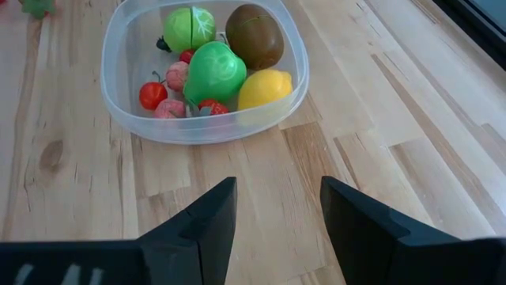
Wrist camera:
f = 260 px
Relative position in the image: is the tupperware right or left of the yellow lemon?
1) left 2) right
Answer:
1
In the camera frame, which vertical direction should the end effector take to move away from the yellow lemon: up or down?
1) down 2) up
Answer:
1
